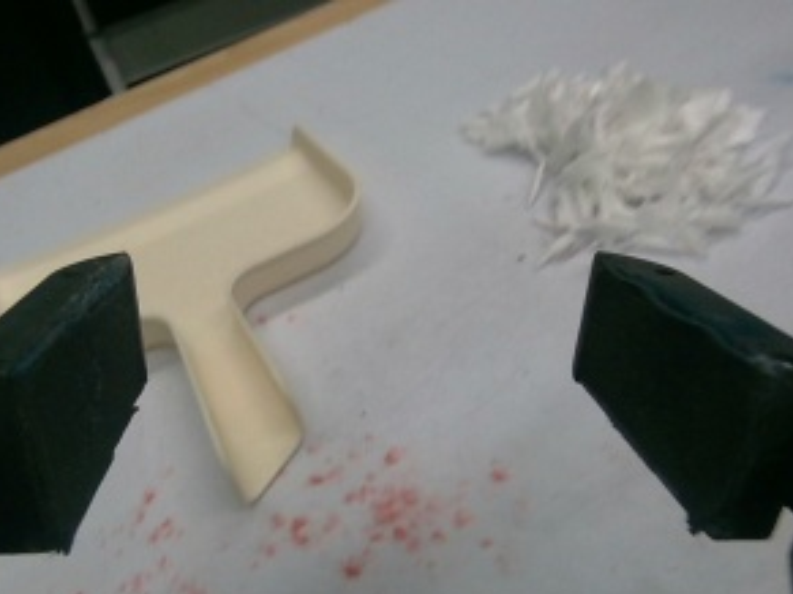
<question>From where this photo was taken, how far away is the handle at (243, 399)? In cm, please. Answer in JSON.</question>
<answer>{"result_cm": 21.2}</answer>
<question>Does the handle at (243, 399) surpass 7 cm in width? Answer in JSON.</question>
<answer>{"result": false}</answer>
